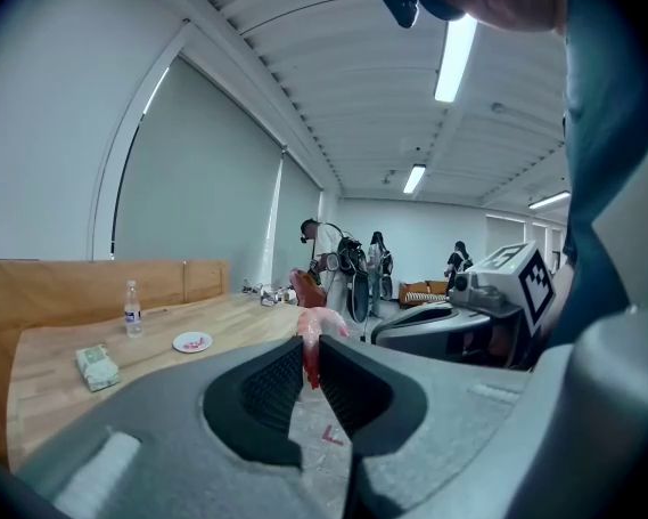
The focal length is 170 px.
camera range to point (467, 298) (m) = 0.16
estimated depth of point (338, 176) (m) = 3.91
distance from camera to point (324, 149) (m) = 2.81
